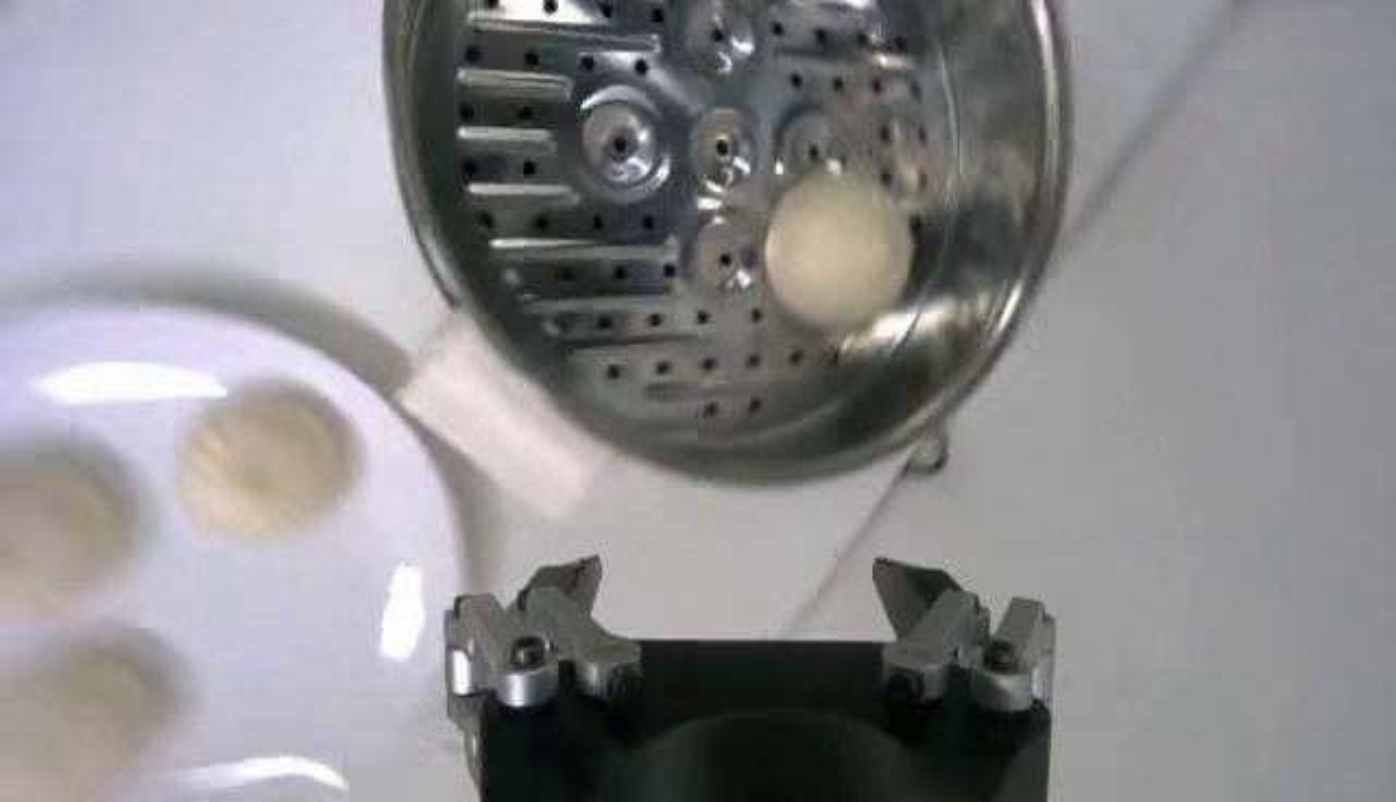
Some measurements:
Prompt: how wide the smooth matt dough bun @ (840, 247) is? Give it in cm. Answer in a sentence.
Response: It measures about 6.9 cm.

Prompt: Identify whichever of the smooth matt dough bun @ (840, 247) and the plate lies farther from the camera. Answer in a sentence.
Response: The plate, it's more distant.

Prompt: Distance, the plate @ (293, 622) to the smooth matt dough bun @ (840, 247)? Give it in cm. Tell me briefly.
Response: Roughly 38.2 cm.

